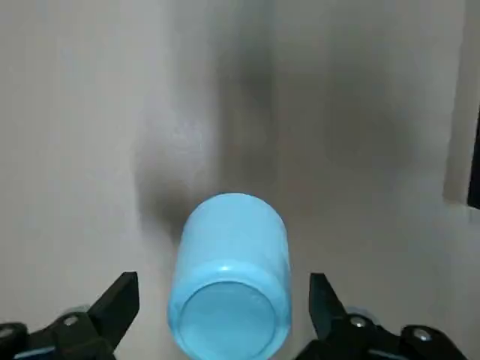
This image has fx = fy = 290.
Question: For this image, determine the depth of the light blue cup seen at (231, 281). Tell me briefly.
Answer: 12.2 cm from the camera.

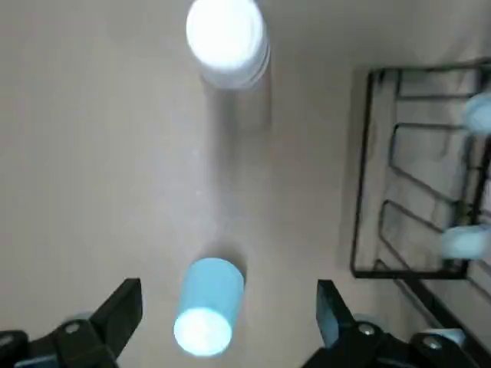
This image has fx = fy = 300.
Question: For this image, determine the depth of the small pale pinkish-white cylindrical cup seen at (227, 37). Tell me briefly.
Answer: 21.9 cm from the camera.

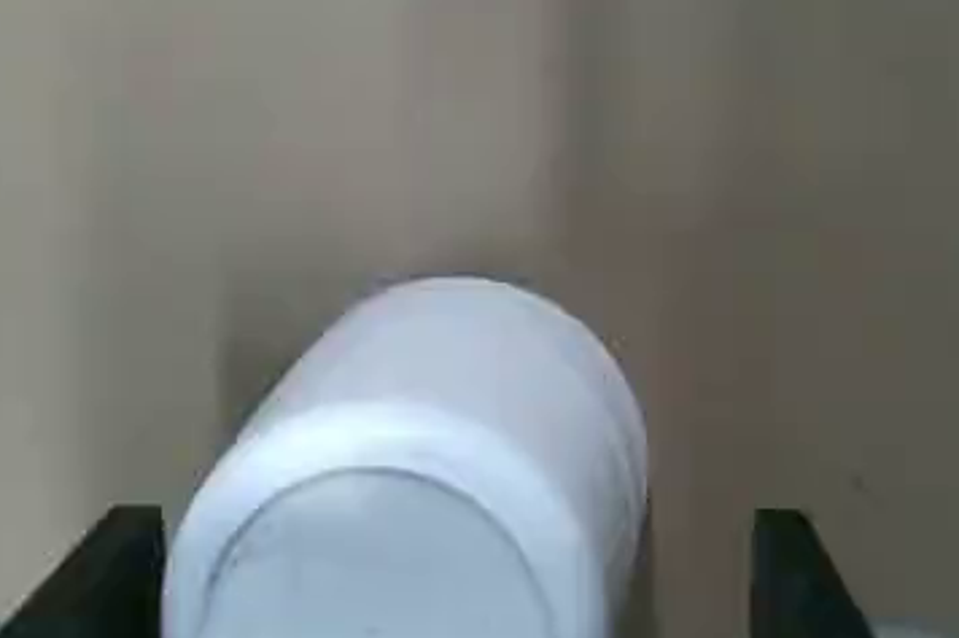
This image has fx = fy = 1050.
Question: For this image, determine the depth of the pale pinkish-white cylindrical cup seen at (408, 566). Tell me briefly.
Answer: 12.6 cm from the camera.

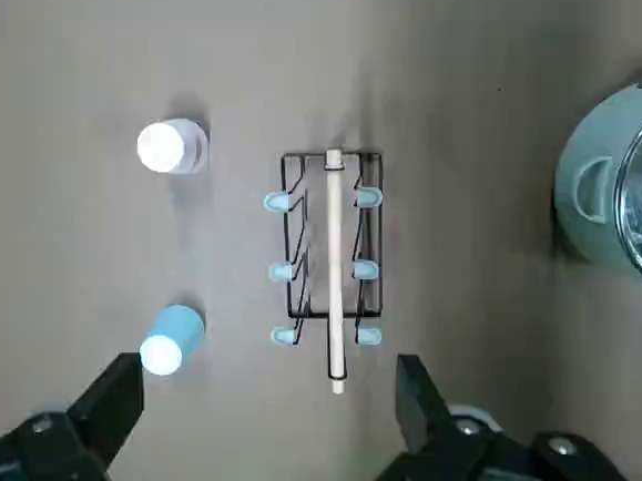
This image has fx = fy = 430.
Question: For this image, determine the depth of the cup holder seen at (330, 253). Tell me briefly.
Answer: 41.5 cm from the camera.

